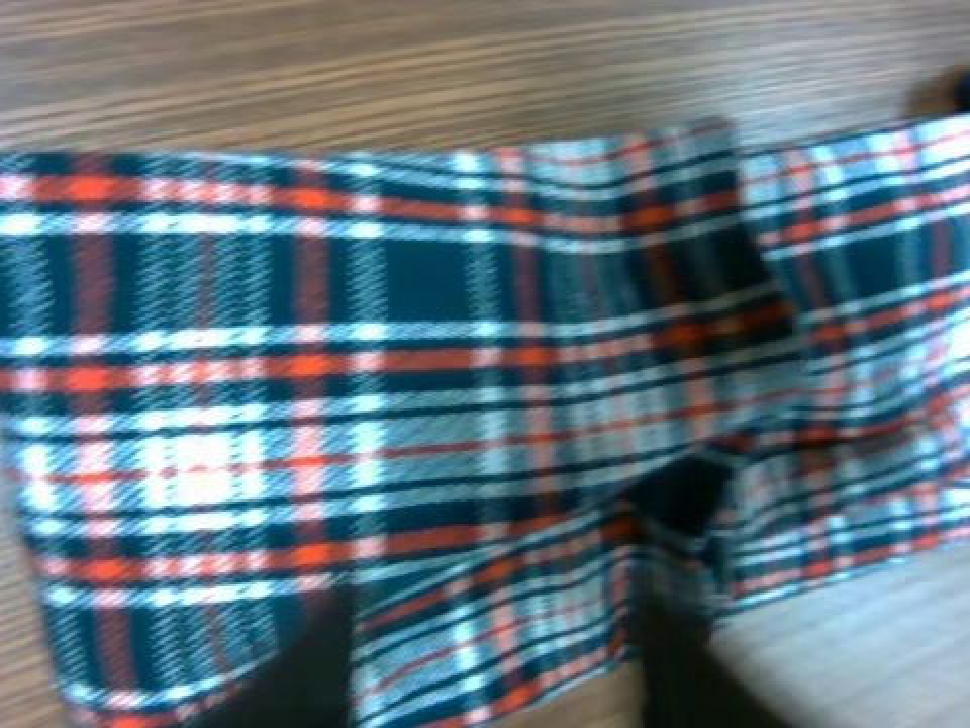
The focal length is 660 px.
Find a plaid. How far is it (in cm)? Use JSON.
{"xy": [360, 365], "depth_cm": 17.9}
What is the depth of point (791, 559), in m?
0.242
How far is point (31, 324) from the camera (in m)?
0.156
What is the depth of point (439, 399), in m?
0.187
